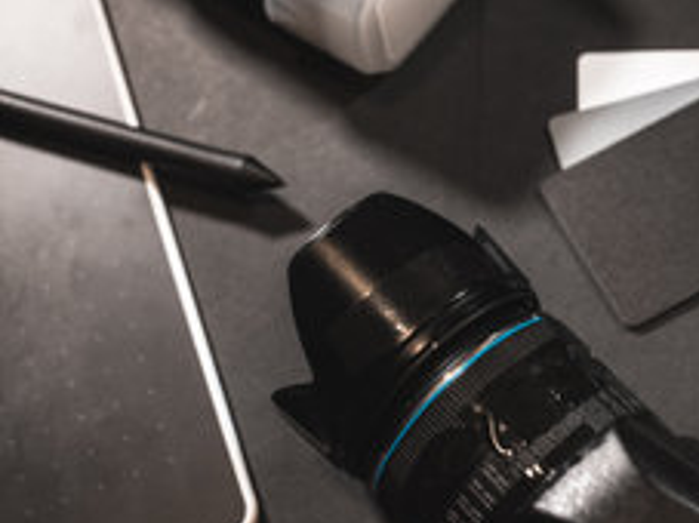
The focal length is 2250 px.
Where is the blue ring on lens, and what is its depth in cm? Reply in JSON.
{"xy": [441, 389], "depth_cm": 64.3}
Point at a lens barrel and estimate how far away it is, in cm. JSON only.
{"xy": [444, 389], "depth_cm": 64.3}
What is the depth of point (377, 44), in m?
0.745
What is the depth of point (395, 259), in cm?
65.5
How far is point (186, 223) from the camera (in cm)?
74.7
